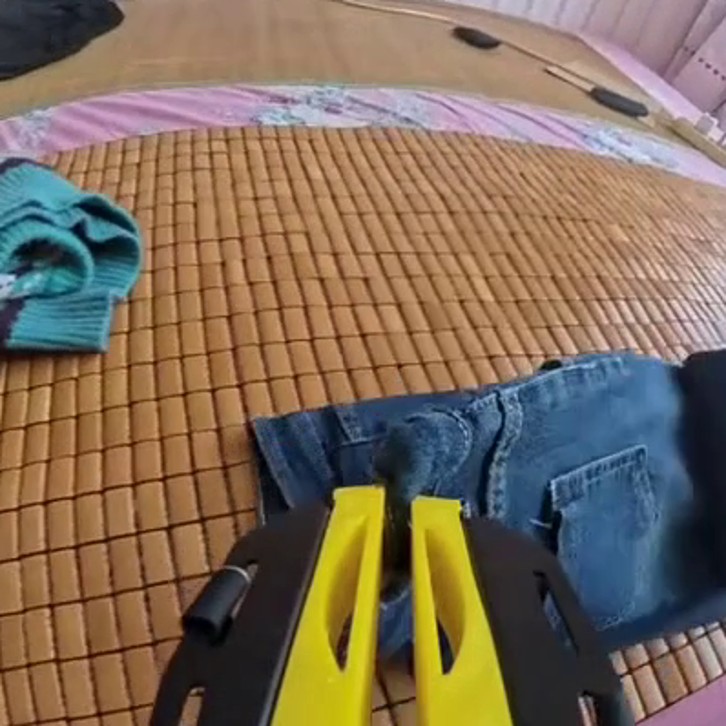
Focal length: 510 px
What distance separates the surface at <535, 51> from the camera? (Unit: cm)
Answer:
About 134.3 cm.
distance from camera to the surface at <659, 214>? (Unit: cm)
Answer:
83.0 cm or so.
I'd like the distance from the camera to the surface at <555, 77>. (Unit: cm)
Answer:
121.3 cm.
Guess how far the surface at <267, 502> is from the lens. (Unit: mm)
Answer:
It's roughly 378 mm from the lens.
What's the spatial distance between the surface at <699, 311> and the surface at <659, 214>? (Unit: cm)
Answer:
I'd say 25.5 cm.
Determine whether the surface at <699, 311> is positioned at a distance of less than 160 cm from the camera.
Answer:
Yep
